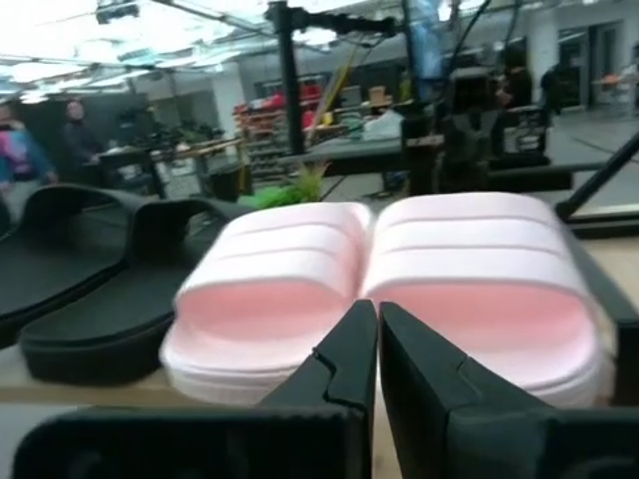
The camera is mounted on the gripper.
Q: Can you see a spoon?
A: nope
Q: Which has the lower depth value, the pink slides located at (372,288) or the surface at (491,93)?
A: the pink slides located at (372,288)
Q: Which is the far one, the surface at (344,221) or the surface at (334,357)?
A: the surface at (344,221)
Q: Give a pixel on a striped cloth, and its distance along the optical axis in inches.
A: striped cloth not found
